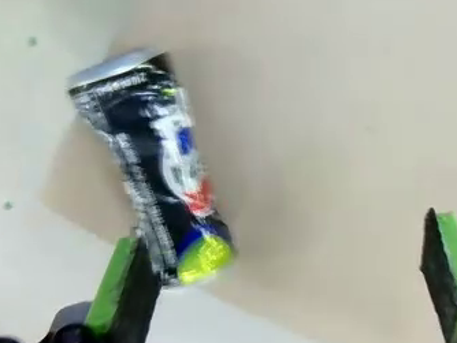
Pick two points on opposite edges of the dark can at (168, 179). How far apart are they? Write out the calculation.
Real span ≈ 10.8 cm
Edges: (111, 59), (214, 274)
Apparent span = √((214 − 111)² + (274 − 59)²) = 238 px
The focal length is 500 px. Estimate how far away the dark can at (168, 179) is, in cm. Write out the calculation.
Distance = focal length × real span ÷ apparent span = 500 × 10.8 ÷ 238 = 22.7 cm
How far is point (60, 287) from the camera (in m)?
1.177
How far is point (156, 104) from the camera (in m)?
0.216
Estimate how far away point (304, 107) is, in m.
0.263
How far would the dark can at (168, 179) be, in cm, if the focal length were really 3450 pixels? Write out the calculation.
Distance = focal length × real span ÷ apparent span = 3450 × 10.8 ÷ 238 = 156.6 cm
